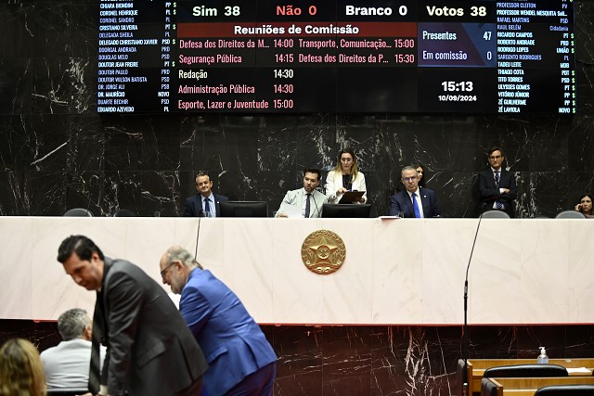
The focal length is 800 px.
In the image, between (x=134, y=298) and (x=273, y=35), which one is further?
(x=273, y=35)

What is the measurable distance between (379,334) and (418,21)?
466 centimetres

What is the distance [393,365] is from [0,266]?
12.8 feet

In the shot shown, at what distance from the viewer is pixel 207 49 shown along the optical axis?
10.6 metres

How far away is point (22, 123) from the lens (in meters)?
11.3

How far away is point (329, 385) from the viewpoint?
7688 mm

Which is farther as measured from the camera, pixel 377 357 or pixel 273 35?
pixel 273 35

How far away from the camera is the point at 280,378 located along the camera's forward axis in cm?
770

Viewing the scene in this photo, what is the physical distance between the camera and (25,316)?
25.2ft

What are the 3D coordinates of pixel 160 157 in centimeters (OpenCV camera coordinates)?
(-191, -57, 1117)

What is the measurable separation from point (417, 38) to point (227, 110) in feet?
8.75

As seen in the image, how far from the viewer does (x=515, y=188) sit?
10641 mm

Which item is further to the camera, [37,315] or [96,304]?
[37,315]

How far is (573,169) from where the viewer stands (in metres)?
11.0

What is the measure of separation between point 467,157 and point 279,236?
432 centimetres

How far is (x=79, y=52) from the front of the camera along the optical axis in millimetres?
11234

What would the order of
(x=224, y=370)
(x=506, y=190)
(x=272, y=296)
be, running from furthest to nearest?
(x=506, y=190), (x=272, y=296), (x=224, y=370)

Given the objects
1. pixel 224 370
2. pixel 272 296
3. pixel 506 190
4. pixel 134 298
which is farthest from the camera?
pixel 506 190

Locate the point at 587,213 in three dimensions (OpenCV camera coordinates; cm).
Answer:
(383, 21, 1059)

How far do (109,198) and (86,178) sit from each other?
432mm

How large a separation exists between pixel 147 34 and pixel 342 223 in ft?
15.0

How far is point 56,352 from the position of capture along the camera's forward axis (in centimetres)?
480

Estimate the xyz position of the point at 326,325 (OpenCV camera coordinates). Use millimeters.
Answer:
(276, 1201, 7574)
